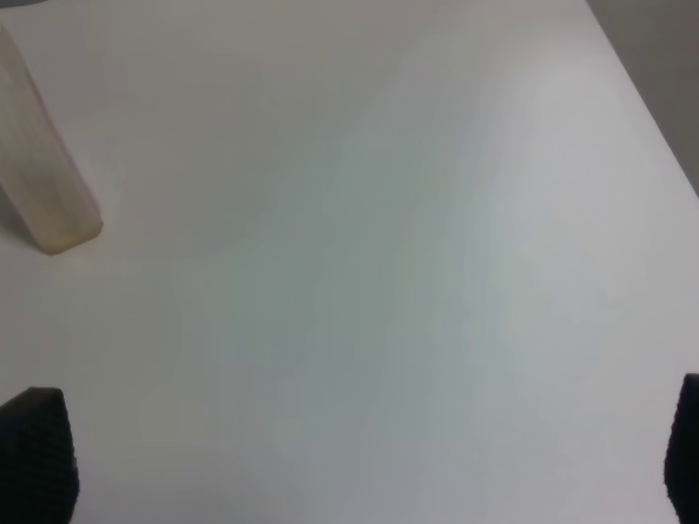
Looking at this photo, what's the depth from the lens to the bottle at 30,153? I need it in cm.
Maybe 44.8 cm.
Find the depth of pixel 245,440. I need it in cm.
The camera is 40.6 cm from pixel 245,440.
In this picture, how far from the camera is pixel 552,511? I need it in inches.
14.9 in from the camera.
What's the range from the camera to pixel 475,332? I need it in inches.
Close to 17.7 in.
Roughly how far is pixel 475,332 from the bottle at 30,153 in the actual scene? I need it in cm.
Just about 30.0 cm.
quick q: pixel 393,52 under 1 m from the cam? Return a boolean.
true
